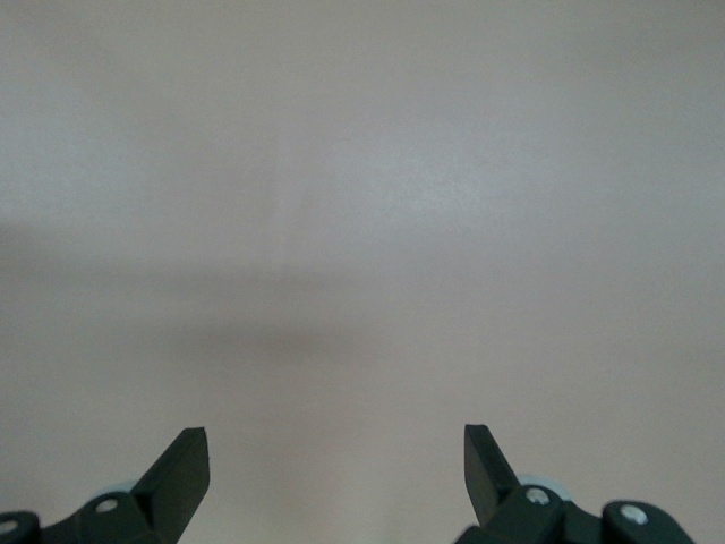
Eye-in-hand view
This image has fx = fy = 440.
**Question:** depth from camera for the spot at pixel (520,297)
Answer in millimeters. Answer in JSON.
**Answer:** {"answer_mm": 637}

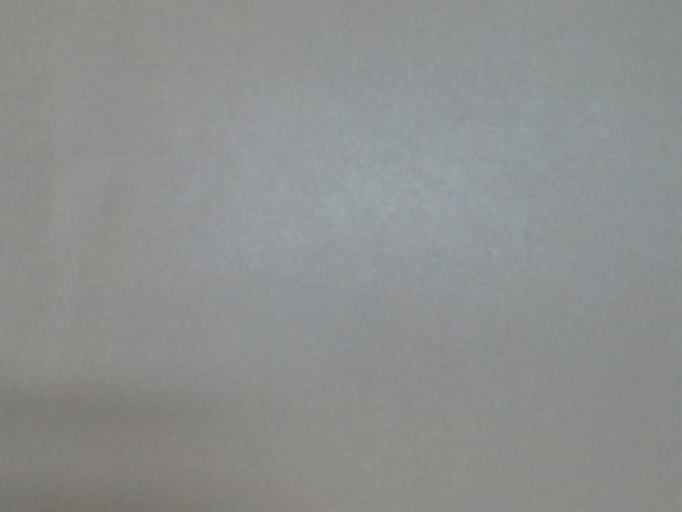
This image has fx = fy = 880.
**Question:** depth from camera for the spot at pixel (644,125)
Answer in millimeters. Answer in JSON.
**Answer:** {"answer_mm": 652}

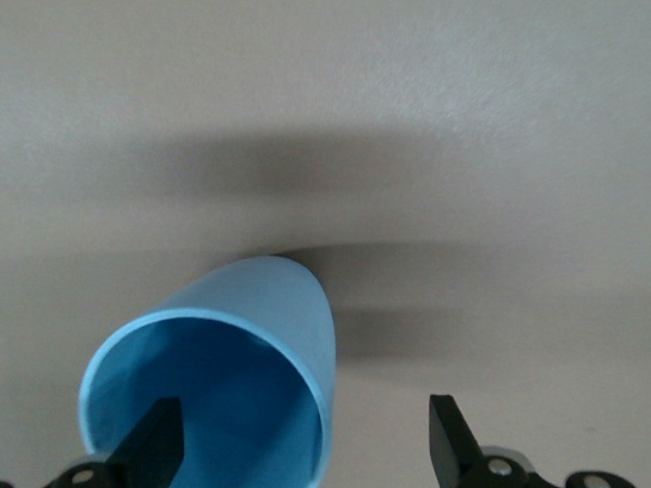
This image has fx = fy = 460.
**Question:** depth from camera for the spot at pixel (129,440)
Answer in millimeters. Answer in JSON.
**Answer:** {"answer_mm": 125}

